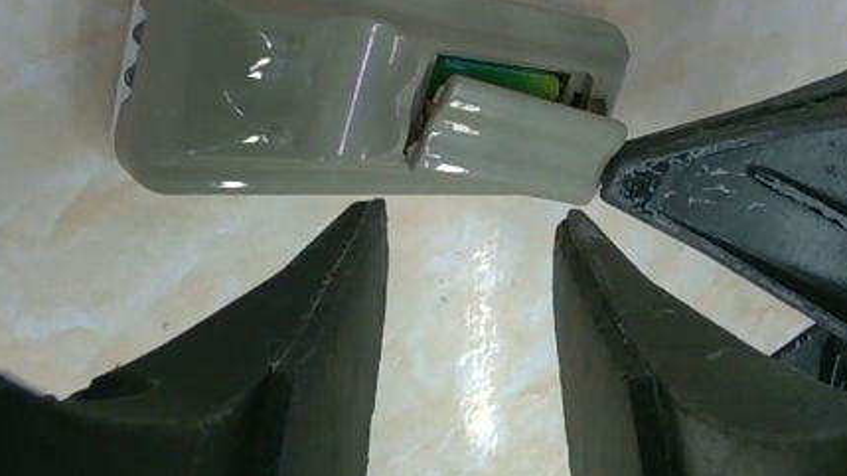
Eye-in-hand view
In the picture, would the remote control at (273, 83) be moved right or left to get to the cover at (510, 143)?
Right.

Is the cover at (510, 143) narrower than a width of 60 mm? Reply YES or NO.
YES.

